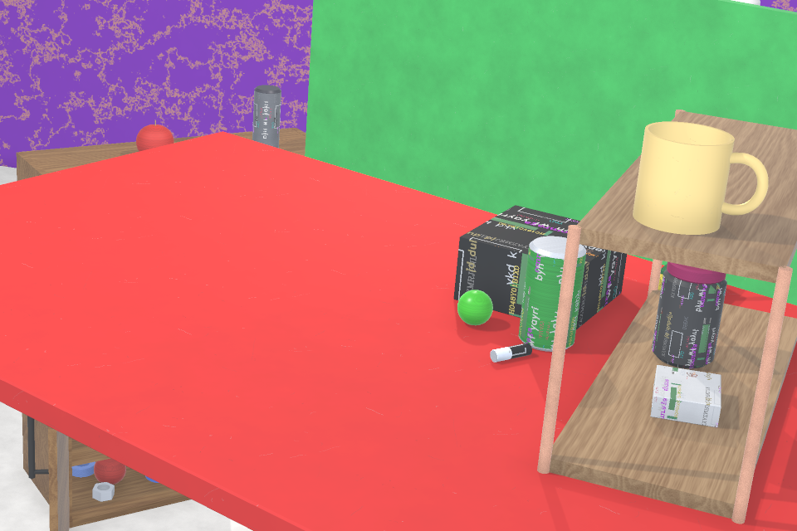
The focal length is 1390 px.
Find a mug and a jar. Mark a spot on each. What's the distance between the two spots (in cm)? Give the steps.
Mug: at (690, 178), depth ≈ 124.4 cm
Jar: at (688, 315), depth ≈ 153.5 cm
Gap in the image plane ≈ 14.6 cm
Depth gap = 153.5 - 124.4 = 29.1 cm
Total distance = sqrt(gap in the image plane^2 + depth gap^2) = sqrt(14.6^2 + 29.1^2) = 32.6 cm
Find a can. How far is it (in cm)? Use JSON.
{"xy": [547, 292], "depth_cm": 158.6}
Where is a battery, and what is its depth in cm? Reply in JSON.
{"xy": [510, 352], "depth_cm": 157.8}
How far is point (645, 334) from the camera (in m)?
1.645
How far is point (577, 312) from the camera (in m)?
1.615
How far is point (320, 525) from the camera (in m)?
1.225
